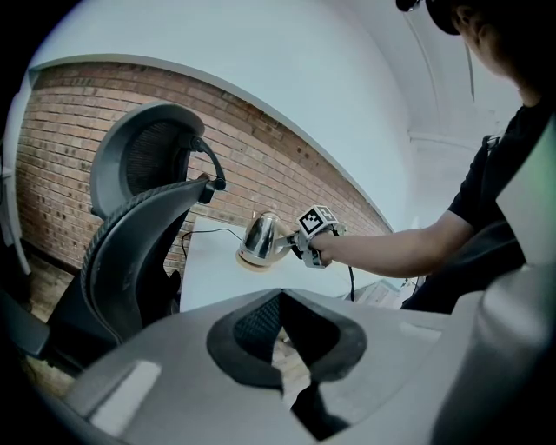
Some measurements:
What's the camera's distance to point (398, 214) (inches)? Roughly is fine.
Depth: 77 inches.
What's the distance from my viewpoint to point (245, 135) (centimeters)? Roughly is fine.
Roughly 64 centimeters from the viewpoint.
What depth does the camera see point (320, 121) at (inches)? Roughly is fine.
Roughly 26 inches.
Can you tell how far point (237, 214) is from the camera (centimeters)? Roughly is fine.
It's roughly 79 centimeters from the lens.
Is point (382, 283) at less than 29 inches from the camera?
No
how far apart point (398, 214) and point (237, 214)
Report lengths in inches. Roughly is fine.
Somewhere around 107 inches.
